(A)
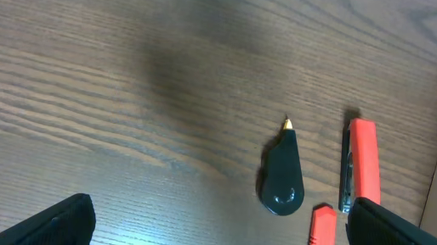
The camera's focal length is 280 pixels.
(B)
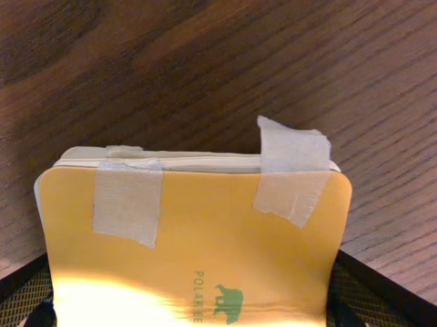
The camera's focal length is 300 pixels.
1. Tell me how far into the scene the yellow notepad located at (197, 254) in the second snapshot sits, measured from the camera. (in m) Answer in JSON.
{"answer_m": 0.076}
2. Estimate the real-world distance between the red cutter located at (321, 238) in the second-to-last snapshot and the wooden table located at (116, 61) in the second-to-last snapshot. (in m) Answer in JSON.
{"answer_m": 0.284}
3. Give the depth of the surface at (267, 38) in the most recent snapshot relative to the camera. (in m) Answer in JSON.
{"answer_m": 0.082}
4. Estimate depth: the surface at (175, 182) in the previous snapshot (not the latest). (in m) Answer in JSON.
{"answer_m": 0.281}
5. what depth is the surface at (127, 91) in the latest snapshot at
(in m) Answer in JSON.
{"answer_m": 0.083}
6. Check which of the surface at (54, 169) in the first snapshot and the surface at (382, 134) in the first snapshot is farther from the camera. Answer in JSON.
{"answer": "surface at (382, 134) in the first snapshot"}
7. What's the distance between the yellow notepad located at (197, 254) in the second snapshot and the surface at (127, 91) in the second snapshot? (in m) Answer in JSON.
{"answer_m": 0.049}
